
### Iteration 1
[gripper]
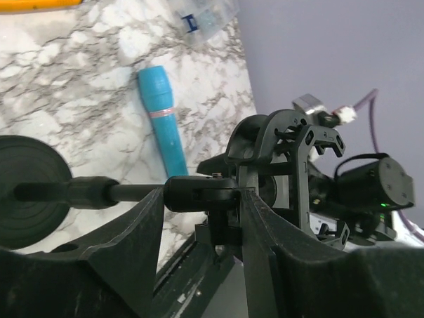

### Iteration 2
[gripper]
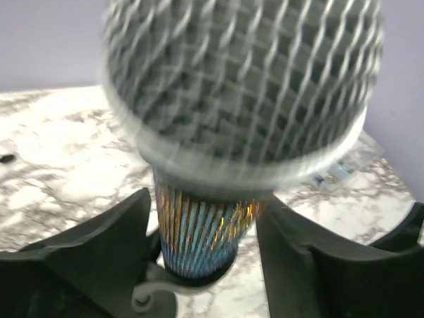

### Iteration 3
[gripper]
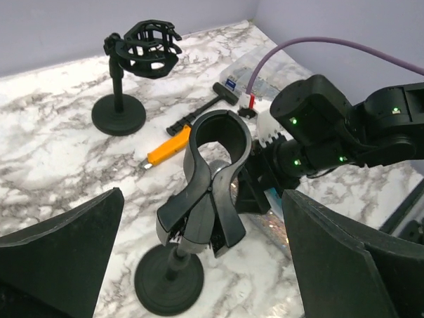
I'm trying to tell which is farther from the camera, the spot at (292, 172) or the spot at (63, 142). The spot at (63, 142)
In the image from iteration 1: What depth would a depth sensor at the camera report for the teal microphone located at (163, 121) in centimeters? 40.9 cm
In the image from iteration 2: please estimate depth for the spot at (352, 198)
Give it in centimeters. 63.9 cm
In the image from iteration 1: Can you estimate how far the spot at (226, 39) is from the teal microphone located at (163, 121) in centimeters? 34.7 cm
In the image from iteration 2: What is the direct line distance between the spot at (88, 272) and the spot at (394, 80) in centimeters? 86.1 cm
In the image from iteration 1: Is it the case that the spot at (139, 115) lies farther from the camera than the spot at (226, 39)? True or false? False
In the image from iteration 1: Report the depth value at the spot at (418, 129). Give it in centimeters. 64.3 cm
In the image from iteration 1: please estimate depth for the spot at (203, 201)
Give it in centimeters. 14.8 cm
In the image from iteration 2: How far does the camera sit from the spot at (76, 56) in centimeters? 58.1 cm
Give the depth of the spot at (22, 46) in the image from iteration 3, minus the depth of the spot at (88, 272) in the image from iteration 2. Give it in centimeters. 48.8 cm
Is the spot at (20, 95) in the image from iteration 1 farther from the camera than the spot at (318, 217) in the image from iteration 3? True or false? True
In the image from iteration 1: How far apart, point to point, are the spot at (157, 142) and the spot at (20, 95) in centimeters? 19.5 cm
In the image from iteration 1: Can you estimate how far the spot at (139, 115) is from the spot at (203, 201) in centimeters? 29.5 cm
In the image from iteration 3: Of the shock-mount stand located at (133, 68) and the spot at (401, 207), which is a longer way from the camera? The spot at (401, 207)
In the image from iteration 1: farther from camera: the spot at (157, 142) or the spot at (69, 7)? The spot at (157, 142)
